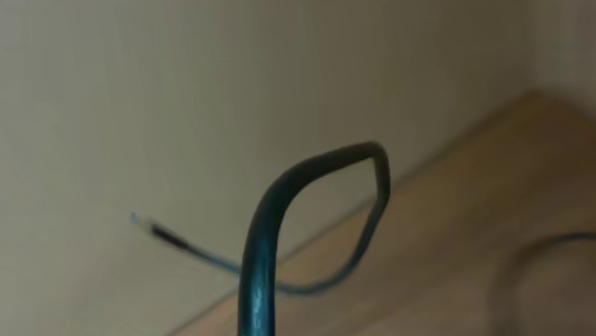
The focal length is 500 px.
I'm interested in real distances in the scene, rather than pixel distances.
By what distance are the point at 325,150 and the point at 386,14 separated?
0.15 m

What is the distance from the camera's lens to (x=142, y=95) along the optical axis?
40.1 cm

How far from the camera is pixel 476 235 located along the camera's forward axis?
1.768 ft

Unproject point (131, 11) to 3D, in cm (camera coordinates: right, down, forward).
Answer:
(-12.3, -11.6, 35.9)

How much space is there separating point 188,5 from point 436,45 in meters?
0.25

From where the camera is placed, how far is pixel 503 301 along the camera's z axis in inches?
19.20

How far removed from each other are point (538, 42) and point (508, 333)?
0.31m

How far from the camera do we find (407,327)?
1.657ft

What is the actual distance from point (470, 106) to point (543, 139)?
91mm

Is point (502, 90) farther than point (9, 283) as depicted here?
Yes

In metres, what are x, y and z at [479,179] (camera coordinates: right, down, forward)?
(0.204, 0.013, 0.580)

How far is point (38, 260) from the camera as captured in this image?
0.45 m

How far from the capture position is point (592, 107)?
560 mm

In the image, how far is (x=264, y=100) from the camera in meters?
0.45

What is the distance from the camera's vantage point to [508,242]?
1.715 ft

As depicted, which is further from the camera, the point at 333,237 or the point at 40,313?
the point at 333,237

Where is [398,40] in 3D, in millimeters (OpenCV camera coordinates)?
(93, -119, 477)

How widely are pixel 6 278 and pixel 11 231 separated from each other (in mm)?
60

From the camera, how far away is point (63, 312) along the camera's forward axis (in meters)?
0.50

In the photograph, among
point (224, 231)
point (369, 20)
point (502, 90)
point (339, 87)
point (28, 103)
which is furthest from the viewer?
point (502, 90)

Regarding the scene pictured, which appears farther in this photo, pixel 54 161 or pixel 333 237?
pixel 333 237

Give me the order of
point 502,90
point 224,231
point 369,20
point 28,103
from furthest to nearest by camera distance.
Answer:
point 502,90
point 224,231
point 369,20
point 28,103

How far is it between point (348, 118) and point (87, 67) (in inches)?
10.09
